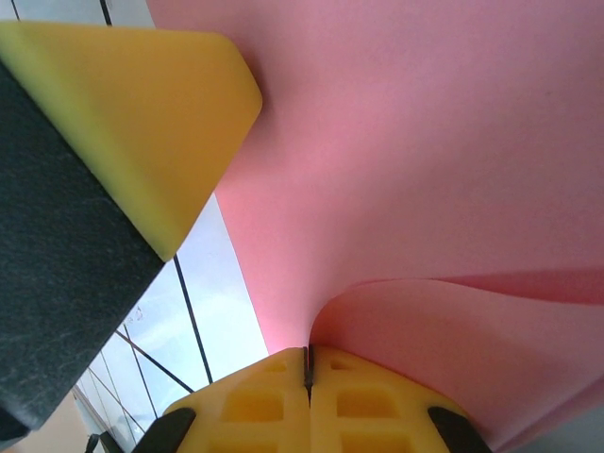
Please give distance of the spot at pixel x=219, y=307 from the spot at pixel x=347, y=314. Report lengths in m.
about 0.058 m
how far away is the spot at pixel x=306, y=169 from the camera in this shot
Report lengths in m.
about 0.076 m
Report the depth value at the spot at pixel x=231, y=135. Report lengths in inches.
about 2.6 in
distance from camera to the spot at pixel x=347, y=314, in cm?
about 8.1 cm
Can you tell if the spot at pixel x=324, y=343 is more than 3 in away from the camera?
yes
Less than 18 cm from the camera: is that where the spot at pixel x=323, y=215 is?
yes
